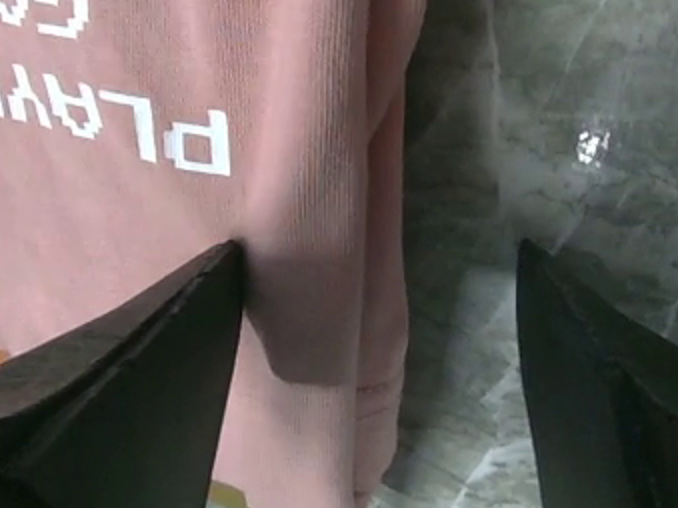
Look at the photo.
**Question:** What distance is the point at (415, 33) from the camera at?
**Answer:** 0.124 metres.

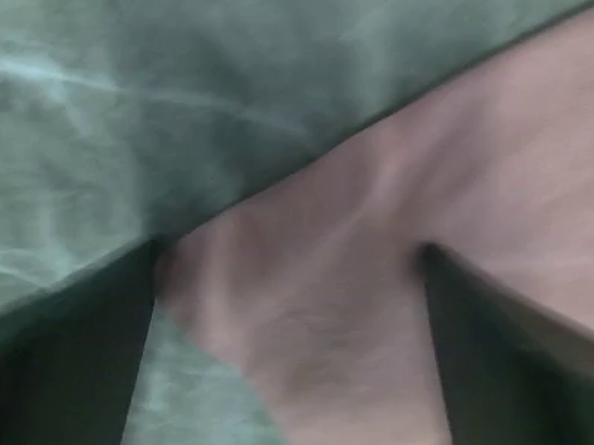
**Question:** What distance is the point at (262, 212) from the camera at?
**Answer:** 0.143 metres.

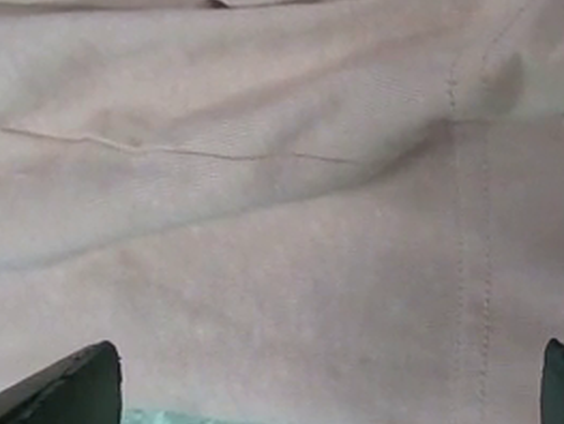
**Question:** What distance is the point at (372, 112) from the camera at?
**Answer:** 0.193 metres.

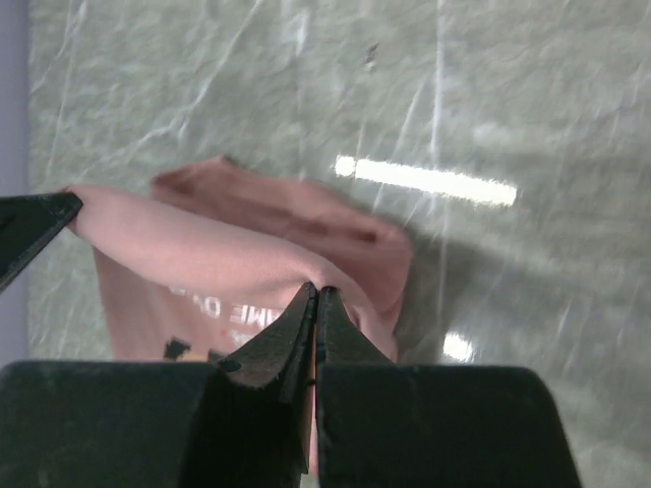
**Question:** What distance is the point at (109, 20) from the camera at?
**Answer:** 0.405 metres.

